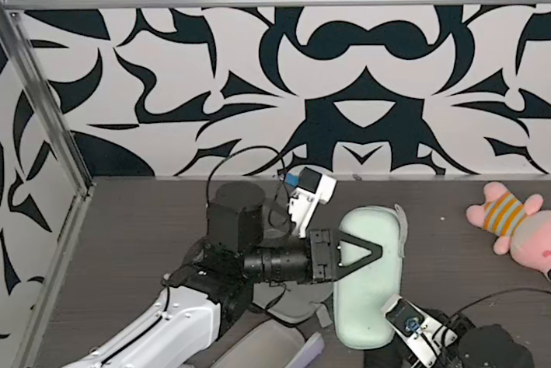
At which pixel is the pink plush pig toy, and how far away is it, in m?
(521, 228), 1.070 m
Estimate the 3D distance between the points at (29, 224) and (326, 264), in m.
0.68
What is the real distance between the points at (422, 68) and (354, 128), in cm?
17.8
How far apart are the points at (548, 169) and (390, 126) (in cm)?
37.4
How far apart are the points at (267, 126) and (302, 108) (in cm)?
8.0
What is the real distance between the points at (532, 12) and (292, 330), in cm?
67.1
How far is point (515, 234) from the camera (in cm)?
107.6
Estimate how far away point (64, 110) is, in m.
1.14
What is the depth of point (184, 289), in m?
0.62
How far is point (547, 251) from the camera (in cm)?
104.0
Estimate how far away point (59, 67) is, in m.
1.07
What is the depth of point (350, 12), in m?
0.99
